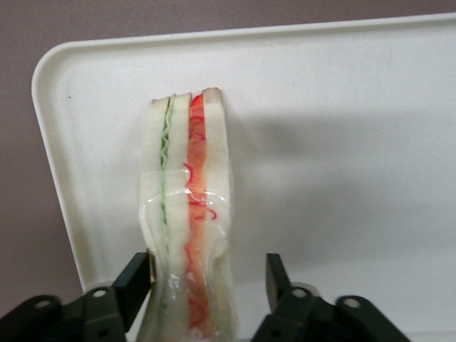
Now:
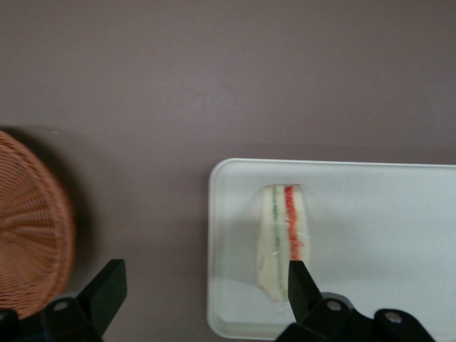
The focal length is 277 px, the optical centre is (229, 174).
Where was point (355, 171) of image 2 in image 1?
[332, 48]
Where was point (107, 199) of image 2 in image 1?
out of view
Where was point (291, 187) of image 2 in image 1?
[201, 95]
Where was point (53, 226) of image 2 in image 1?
out of view
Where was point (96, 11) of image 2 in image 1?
out of view
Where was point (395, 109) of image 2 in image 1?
out of view
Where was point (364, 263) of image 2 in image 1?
[357, 227]
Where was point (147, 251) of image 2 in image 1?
out of view
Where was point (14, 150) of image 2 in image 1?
out of view
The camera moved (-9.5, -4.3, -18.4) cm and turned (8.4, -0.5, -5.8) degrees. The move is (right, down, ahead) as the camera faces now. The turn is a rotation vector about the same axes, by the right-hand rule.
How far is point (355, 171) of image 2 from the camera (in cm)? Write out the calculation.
In image 1: (332, 48)
Lens distortion: small
Without the rotation = (332, 48) rotated by (-8.4, 0.5, 5.8) degrees = (339, 104)
Parallax in y = 104 - 171 = -67 px
Pixels from centre = 104 - 174 = -70 px
Depth = (focal length * move down - pixels from centre * move ahead) / parallax = (277 * (-4.3) - (-70) * (-18.4)) / (-67) = (-1191.1 - 1288) / (-67) = -2479.1 / (-67) = 37.0 cm
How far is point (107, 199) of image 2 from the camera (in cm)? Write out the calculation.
In image 1: out of view, so can't triangulate
Depth ≈ 39.2 cm
